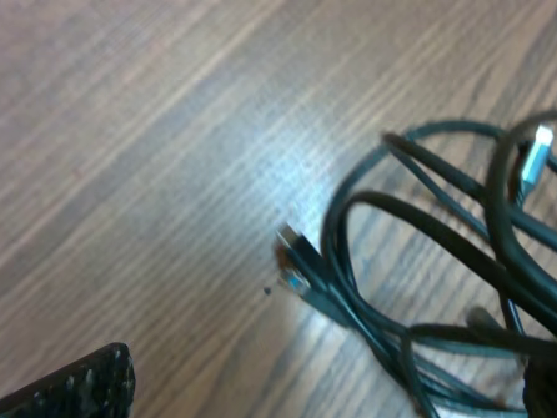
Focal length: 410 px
> Would a person carrying the dark plug at [296, 260] over to the silver plug at [537, 155] have to move it toward the right or the left side of the photo?
Right
> Picture-wise, is the silver plug at [537, 155] up or down from the dark plug at [296, 260]?
Up
> Does a 0.05 metres forward stroke of the gripper leave the fingertips short of the silver plug at [537, 155]?
Yep
